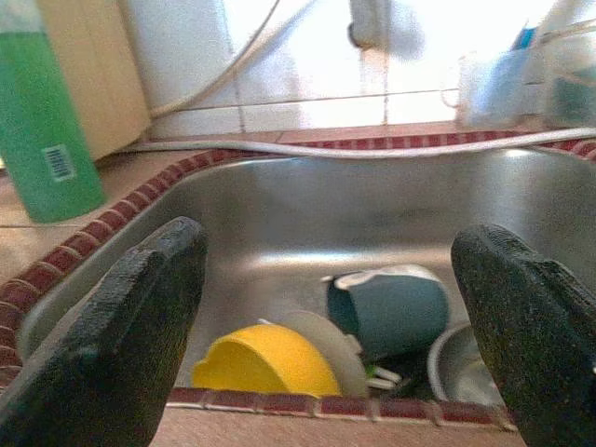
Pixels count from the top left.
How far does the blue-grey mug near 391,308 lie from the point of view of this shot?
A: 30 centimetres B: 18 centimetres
A
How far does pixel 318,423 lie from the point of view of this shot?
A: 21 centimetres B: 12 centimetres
B
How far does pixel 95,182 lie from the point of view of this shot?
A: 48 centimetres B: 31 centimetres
B
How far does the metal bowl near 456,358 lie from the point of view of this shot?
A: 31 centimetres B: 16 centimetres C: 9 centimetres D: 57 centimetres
A
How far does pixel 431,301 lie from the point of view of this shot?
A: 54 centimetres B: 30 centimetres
B
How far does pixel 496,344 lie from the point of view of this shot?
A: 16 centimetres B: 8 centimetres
B
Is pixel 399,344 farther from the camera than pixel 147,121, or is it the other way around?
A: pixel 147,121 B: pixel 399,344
A
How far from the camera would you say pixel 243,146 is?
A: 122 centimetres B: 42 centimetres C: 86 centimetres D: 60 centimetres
B
